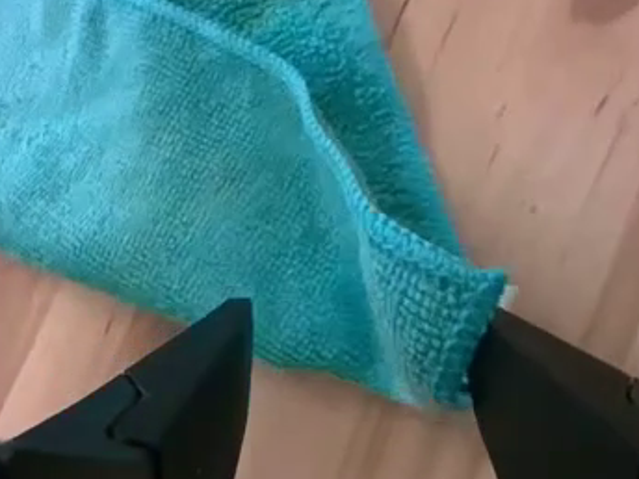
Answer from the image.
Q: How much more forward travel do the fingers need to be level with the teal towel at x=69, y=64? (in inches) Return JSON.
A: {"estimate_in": 3.6}
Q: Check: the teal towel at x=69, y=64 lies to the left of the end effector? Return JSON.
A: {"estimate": true}
